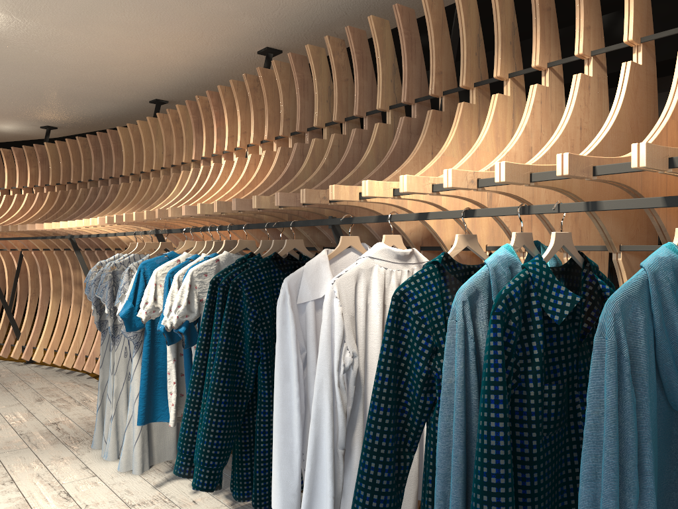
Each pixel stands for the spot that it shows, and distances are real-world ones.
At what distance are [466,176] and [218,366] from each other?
1254mm

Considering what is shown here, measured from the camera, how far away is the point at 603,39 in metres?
2.29

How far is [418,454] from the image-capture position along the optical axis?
7.24ft

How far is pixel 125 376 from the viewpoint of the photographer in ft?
12.2

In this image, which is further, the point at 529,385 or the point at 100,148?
the point at 100,148

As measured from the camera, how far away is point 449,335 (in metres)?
1.51

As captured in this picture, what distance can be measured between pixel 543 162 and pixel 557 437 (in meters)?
0.94

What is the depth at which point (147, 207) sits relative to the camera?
4.91 meters

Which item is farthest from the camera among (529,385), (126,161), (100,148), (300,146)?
(100,148)

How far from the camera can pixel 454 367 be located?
4.98 ft

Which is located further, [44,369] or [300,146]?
[44,369]

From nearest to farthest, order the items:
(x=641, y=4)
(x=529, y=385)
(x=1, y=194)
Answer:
(x=529, y=385), (x=641, y=4), (x=1, y=194)

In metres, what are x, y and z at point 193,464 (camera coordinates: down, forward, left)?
(0.92, 2.45, 0.61)

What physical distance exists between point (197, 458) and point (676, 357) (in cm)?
178

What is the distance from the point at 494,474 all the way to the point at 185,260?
7.34 ft

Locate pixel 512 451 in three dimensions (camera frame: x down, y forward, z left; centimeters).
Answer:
(52, 147, -44)

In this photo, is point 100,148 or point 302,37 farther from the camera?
point 100,148

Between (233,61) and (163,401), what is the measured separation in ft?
8.78

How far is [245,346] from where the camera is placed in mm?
2423

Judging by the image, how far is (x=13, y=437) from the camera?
13.6ft

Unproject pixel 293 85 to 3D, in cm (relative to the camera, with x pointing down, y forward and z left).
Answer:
(-103, 381, 29)

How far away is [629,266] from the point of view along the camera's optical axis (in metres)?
2.03

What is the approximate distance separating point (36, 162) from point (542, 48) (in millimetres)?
6278
